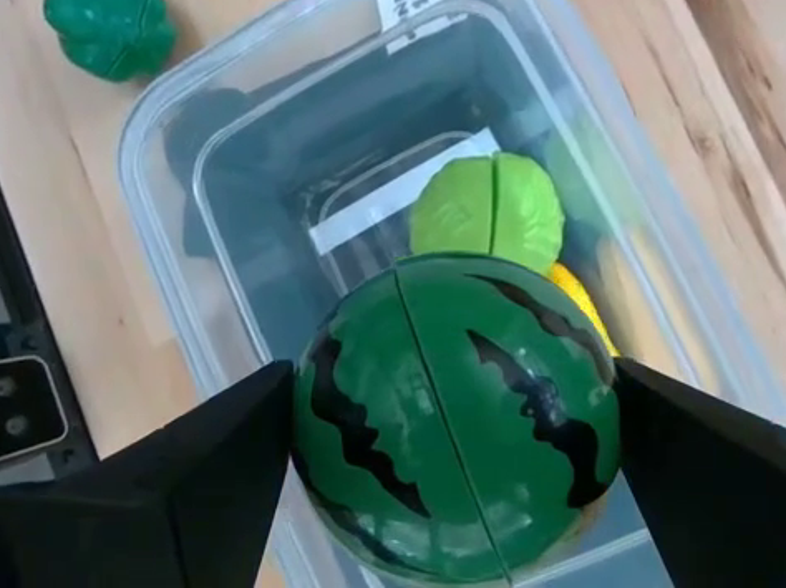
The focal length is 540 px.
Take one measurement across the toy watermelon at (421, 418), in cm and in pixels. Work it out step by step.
True size ≈ 5.3 cm
Endpoints: (294, 418), (617, 418)
Size in the image = 617 - 294 = 323 px
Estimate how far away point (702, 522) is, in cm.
7.6
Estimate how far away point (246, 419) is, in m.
0.081
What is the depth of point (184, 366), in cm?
23.9
